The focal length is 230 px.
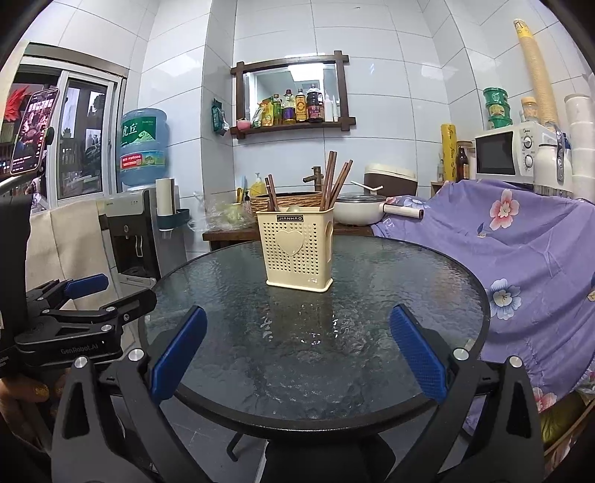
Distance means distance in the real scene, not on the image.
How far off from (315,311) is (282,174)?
1160 millimetres

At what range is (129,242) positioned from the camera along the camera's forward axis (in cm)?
91.8

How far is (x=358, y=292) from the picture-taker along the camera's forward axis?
42.6 cm

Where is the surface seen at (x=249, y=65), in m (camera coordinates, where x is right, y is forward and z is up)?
(-0.320, 1.191, 1.173)

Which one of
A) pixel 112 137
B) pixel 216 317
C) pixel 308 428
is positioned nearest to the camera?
pixel 308 428

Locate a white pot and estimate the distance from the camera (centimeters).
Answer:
[358,213], 95.2 centimeters

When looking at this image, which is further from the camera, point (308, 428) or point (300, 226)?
point (300, 226)

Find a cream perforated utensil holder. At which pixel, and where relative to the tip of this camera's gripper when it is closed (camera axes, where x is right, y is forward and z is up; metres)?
(300, 251), offset (0.005, 0.299, 0.015)

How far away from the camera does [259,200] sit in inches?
41.05

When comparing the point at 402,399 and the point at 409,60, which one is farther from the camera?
the point at 409,60

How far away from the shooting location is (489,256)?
548mm

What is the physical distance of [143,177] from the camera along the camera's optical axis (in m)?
0.890

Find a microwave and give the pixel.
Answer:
(509, 154)

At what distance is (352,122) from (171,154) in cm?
105.2

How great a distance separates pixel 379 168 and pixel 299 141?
52.8cm

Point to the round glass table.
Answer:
[371,372]

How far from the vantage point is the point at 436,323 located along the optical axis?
0.293 meters

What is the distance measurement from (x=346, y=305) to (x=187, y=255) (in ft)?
3.464

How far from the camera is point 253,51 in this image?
3.896 ft

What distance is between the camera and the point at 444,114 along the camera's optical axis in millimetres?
1127

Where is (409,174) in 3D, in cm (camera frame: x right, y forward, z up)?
(62.1, 111.8, 35.9)
